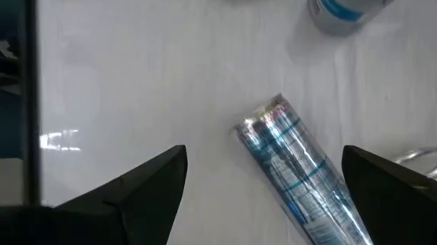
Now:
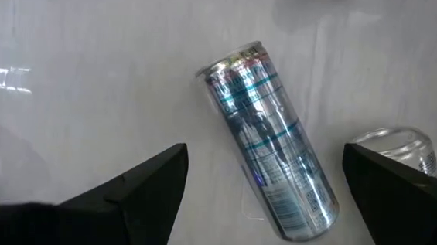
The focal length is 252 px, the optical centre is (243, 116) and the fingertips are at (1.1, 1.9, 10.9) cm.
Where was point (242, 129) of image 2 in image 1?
[276, 174]
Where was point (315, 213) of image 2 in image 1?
out of view
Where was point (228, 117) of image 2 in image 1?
[263, 164]
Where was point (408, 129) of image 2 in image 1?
out of view
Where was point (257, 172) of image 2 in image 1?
[296, 211]
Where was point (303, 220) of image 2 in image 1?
out of view
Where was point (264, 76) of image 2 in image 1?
[289, 124]
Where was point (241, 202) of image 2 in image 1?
[288, 240]
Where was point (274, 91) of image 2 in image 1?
[300, 135]
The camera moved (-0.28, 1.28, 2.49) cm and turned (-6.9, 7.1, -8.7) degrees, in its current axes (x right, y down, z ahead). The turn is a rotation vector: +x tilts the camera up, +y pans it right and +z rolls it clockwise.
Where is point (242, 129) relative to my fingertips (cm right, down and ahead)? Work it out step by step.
Same point in image 1: (276, 174)
Lens distortion: small
With the camera's turn undone = (276, 174) rotated by (6.9, -7.1, 8.7) degrees = (238, 144)
Shift in y = 144 - 129 = 15 px
Pixels from centre = 144 - 116 = 28 px
Depth = (focal length × move down - pixels from centre × move ahead) / shift = (252 × 1.28 - 28 × 2.49) / 15 = (322.56 - 69.72) / 15 = 252.84 / 15 = 16.9 cm
Right of the camera = (x - centre x) × depth / focal length = (242 - 243) × 16.9 / 252 = -0.1 cm
Down from the camera = (y - centre y) × depth / focal length = (129 - 116) × 16.9 / 252 = 0.9 cm
From the fingertips = (right, down, depth) - fingertips = (-0.1, 0.9, 16.9) - (1.1, 1.9, 10.9) = (-1.2, -1.0, 6.0) cm
Is that point where the fingertips would close? no
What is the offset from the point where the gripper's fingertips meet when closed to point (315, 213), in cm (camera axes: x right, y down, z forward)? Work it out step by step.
Same point in image 1: out of view, so can't triangulate
Depth by eye ≈ 17.2 cm
Right of the camera = (x - centre x) × depth / focal length = (315 - 243) × 17.2 / 252 = 4.9 cm
Down from the camera = (y - centre y) × depth / focal length = (213 - 116) × 17.2 / 252 = 6.6 cm
From the fingertips = (right, down, depth) - fingertips = (4.9, 6.6, 17.2) - (1.1, 1.9, 10.9) = (3.8, 4.7, 6.3) cm
Is that point where the fingertips would close? no
